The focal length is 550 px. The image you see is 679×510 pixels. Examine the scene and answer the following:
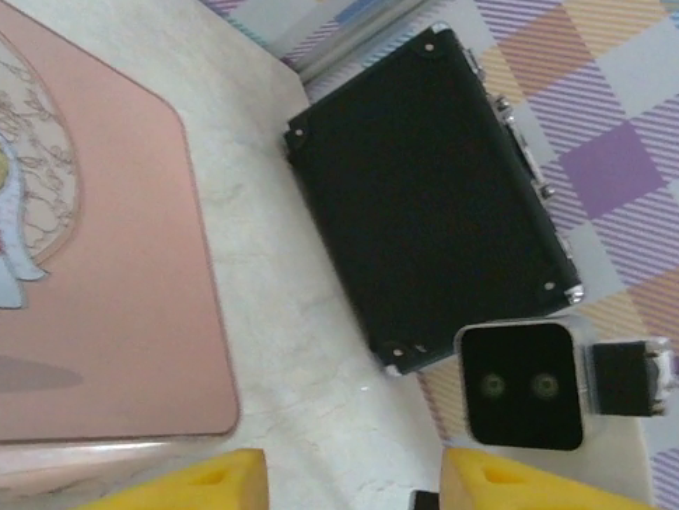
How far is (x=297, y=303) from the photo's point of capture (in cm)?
48.8

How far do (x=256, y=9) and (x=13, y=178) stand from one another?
1.925 ft

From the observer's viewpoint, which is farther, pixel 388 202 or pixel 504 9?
pixel 504 9

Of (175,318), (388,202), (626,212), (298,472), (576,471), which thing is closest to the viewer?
(576,471)

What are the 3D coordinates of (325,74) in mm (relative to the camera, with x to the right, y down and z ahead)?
(-20, -262, 809)

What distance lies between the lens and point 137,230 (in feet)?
0.73

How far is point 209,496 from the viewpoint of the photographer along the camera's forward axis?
0.237ft

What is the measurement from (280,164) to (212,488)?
0.54 metres

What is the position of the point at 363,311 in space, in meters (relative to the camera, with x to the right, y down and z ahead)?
(0.025, 0.059, 0.567)

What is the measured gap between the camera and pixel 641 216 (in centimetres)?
61.9

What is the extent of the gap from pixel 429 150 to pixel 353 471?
30.0 centimetres

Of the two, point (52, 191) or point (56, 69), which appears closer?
point (52, 191)

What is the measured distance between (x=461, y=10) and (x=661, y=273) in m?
0.43

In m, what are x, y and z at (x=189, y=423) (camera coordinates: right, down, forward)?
(-0.054, 0.061, 0.199)

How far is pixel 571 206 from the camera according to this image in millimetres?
654

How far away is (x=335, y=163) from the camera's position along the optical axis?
1.895ft

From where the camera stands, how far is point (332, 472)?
41.3 cm

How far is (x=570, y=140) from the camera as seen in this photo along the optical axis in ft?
2.18

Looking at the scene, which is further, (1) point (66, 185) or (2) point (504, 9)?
(2) point (504, 9)

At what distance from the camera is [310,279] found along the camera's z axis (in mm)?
530

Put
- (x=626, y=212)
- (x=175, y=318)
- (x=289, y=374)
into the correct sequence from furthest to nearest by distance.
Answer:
(x=626, y=212), (x=289, y=374), (x=175, y=318)

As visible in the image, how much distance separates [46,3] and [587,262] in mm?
584

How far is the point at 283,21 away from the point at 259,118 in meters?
0.21
